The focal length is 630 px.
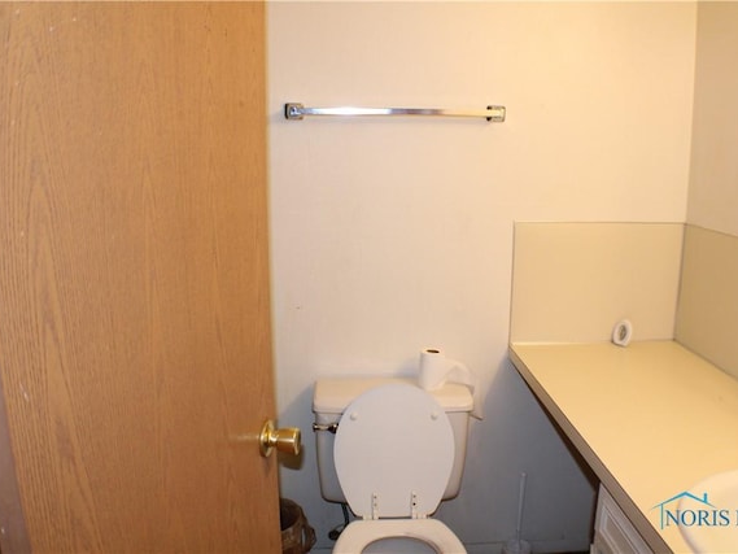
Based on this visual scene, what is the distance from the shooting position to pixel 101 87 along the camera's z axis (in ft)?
1.71

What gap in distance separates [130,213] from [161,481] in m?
0.28

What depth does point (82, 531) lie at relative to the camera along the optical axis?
0.52 m

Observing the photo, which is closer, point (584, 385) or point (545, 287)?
point (584, 385)

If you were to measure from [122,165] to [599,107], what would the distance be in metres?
1.67

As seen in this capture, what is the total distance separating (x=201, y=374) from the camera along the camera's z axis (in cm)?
76

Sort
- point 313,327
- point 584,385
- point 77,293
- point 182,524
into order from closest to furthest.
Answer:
point 77,293 → point 182,524 → point 584,385 → point 313,327

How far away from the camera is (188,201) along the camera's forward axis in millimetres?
700

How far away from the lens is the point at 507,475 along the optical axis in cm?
218

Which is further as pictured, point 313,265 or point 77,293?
point 313,265

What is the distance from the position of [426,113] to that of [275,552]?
1.23m

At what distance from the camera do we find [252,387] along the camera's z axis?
97cm

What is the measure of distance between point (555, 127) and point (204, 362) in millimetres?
1477

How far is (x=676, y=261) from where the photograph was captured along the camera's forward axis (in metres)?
2.01

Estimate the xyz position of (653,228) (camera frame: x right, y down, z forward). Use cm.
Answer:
(90, -15, 198)

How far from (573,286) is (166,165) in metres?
1.62

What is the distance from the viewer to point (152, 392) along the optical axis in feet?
2.07

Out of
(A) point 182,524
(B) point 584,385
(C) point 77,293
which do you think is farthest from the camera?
(B) point 584,385

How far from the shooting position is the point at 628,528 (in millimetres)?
1249

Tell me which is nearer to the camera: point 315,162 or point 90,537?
point 90,537

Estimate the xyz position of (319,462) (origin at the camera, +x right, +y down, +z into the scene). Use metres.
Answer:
(-0.15, 0.57, 1.94)

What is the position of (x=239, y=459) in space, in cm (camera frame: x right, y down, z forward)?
(-19, 26, 91)

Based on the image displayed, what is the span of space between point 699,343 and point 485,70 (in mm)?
1053
